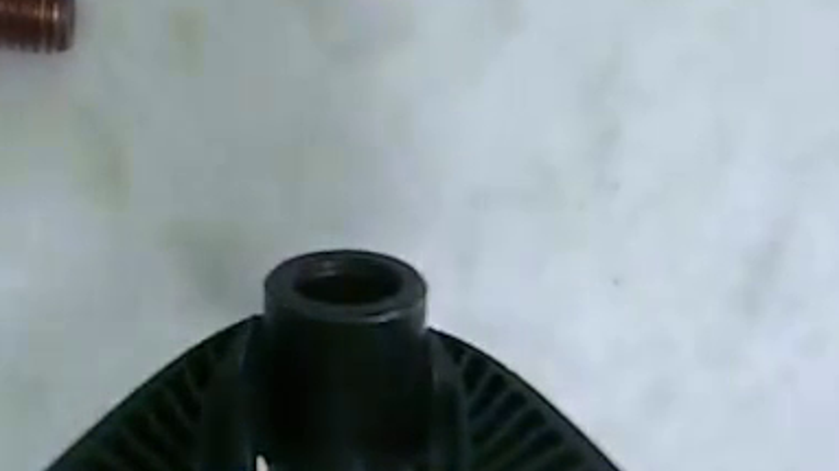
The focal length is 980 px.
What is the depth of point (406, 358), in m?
0.121
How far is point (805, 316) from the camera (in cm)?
16.2
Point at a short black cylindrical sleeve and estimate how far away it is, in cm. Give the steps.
Position in the image: (342, 428)
Opposite edges: (268, 414), (426, 414)
Size in pixels = 426 − 268 = 158 px
True size ≈ 2.0 cm
Depth = focal length × true size / size in pixels = 980 × 2.0 / 158 = 12.4 cm
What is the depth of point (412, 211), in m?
0.152
